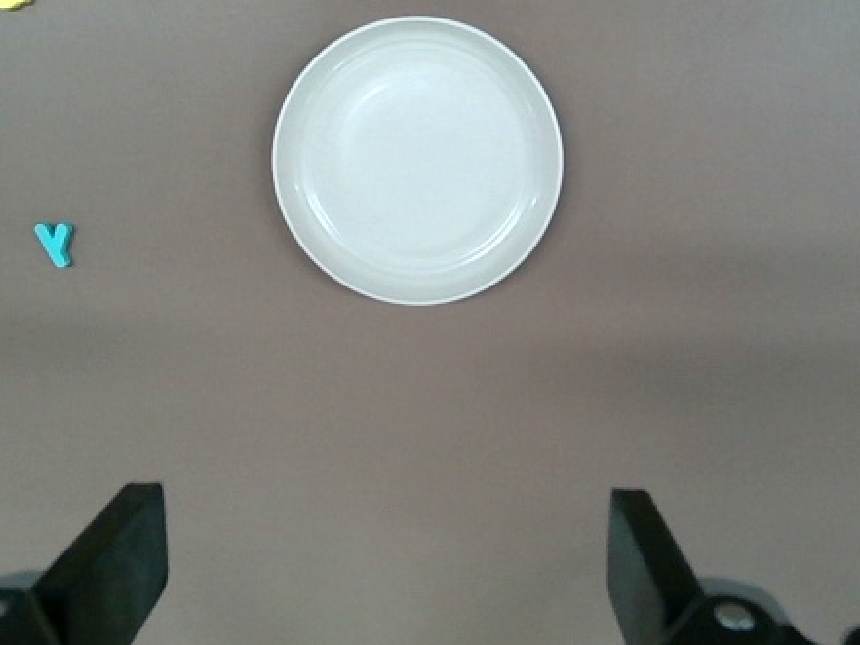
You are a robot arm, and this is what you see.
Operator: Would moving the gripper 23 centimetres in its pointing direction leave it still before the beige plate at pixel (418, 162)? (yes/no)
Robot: yes
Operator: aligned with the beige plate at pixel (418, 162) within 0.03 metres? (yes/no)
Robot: no
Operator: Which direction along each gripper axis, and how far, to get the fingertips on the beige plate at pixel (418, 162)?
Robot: 0.4 centimetres to the left, 6.4 centimetres up, 38.1 centimetres forward
